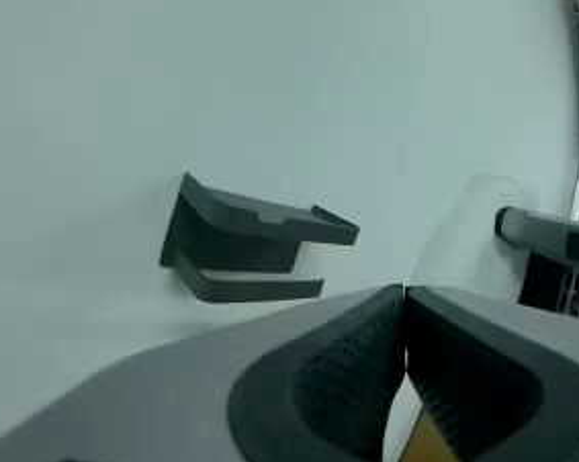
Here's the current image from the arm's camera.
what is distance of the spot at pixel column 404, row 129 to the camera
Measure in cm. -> 46.1 cm.
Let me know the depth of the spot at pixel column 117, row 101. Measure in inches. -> 9.7 in.
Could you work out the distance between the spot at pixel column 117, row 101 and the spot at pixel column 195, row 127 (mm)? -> 73 mm.
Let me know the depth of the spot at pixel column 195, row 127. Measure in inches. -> 11.4 in.
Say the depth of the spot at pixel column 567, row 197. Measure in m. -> 2.306 m.
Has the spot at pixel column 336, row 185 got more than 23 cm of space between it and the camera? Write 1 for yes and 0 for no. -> 1
